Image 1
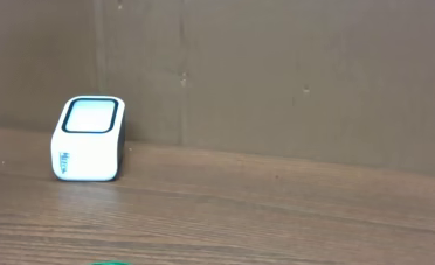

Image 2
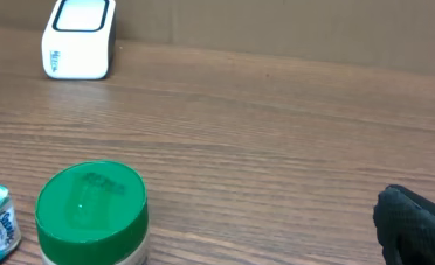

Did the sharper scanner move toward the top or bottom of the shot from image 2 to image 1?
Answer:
bottom
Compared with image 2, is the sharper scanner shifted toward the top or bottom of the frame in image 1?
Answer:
bottom
